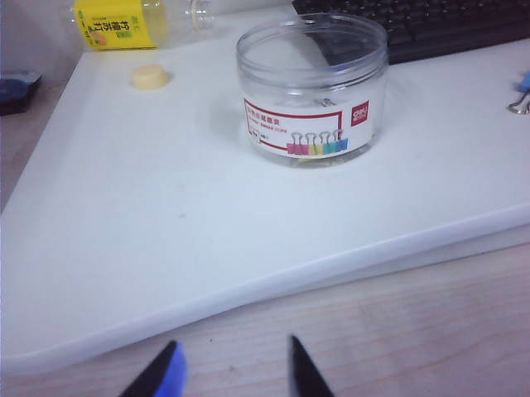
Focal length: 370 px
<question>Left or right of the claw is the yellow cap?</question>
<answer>left</answer>
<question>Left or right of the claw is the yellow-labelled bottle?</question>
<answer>left</answer>
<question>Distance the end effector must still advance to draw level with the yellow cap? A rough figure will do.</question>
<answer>~314 mm</answer>
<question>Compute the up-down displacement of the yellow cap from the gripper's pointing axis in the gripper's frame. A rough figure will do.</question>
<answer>6 mm up</answer>
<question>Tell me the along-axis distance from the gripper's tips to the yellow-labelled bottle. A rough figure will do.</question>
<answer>~404 mm</answer>
